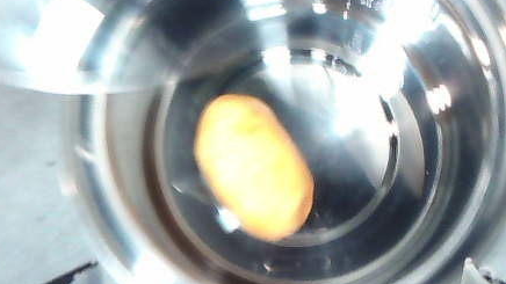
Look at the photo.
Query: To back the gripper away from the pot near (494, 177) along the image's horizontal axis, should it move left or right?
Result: Left
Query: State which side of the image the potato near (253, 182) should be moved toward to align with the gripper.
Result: Right
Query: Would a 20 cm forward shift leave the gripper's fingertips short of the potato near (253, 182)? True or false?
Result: False
